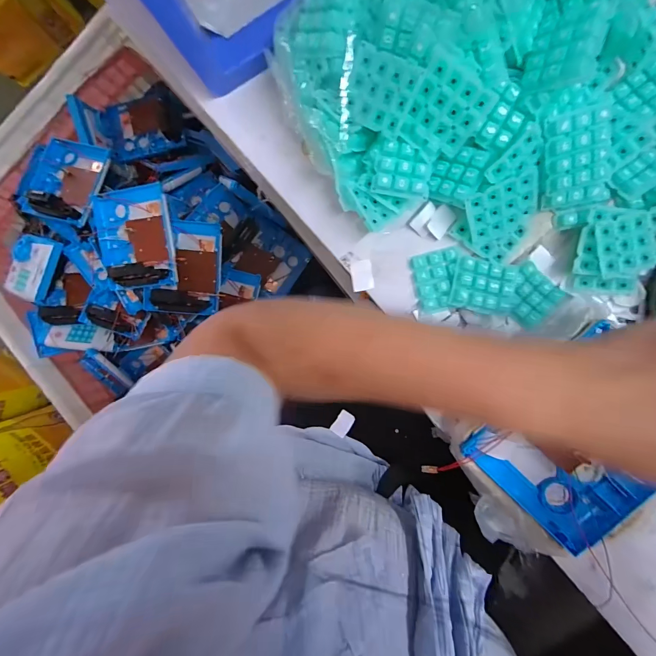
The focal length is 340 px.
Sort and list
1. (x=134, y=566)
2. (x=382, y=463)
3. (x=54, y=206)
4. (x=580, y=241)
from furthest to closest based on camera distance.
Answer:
(x=54, y=206), (x=382, y=463), (x=580, y=241), (x=134, y=566)

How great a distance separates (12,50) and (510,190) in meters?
1.515

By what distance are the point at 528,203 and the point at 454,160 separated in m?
0.075

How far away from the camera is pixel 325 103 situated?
295mm

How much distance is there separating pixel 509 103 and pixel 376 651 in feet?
1.258

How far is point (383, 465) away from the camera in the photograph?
0.390 meters

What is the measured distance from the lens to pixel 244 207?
0.699 metres

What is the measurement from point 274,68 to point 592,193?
0.986 ft

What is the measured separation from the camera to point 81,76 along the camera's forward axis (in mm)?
685

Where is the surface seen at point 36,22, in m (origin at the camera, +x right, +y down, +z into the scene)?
(-0.852, -0.893, 0.987)

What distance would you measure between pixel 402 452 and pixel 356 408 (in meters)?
0.073

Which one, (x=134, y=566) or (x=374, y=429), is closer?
(x=134, y=566)

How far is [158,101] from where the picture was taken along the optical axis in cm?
79.5

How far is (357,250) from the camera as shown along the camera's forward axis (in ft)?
1.112

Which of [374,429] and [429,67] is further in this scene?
[374,429]

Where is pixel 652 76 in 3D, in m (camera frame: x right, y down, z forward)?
(0.273, -0.211, 0.284)

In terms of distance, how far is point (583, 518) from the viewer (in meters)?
0.296

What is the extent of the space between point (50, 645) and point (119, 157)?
0.908 m

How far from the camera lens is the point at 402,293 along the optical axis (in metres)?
0.335

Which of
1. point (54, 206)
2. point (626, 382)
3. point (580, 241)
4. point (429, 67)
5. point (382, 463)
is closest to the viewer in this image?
point (626, 382)

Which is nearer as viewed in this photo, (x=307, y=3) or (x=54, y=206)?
(x=307, y=3)

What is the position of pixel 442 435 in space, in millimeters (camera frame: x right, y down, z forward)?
(116, 109, 341)

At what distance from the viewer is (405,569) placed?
229 mm
